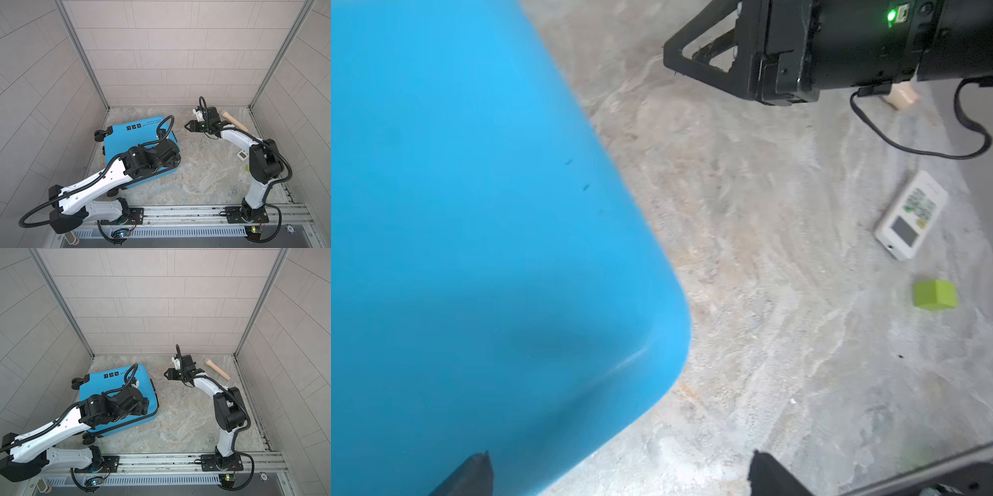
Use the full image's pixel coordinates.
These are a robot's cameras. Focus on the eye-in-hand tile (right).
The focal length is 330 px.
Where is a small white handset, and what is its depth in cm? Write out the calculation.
Position in the image: (909, 216)
Edge pixels: (893, 202), (930, 228)
Size in the image = √((930 − 893)² + (228 − 202)²) = 45 px
True size ≈ 6.0 cm
Distance = focal length × true size / size in the image = 330 × 6.0 / 45 = 44.0 cm
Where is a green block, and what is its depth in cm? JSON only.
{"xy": [935, 294], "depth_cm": 42.6}
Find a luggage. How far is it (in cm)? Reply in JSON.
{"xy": [368, 223], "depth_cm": 11.7}
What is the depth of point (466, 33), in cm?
14.5
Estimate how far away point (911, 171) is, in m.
0.487
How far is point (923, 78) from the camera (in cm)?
20.5
